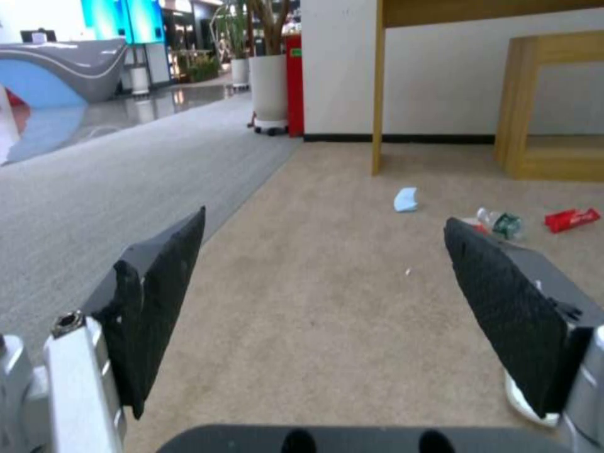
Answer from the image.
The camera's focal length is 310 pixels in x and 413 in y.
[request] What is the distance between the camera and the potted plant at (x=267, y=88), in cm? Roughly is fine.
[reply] 243
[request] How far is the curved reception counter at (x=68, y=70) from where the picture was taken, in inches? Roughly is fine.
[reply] 216
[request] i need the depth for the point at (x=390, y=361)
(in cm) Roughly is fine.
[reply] 64
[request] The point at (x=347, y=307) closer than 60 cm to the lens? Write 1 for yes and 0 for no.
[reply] 0
